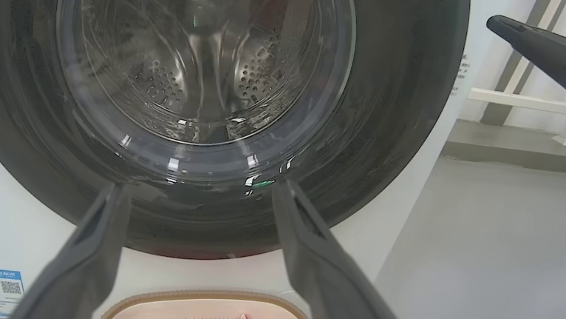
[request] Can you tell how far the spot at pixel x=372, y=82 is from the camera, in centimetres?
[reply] Looks like 40.2 cm.
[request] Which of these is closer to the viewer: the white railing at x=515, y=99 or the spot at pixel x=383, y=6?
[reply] The spot at pixel x=383, y=6, I think.
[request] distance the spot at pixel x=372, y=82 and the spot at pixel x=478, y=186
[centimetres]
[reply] It comes to 123.7 cm.
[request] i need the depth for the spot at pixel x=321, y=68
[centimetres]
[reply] The camera is 40.7 cm from the spot at pixel x=321, y=68.
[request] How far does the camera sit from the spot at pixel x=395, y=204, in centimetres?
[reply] 48.5 cm, roughly.
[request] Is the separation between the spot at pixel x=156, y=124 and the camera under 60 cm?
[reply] yes
